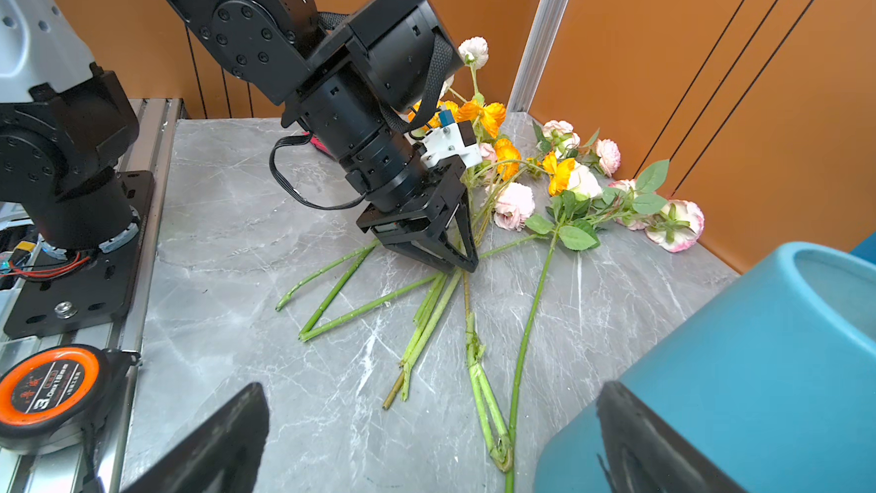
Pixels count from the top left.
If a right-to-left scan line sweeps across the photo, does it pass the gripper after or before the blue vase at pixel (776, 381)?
After.
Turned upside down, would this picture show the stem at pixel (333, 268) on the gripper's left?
No.
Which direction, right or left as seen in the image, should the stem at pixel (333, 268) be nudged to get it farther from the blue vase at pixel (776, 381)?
Left.
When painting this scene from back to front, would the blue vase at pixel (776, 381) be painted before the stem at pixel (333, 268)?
No.
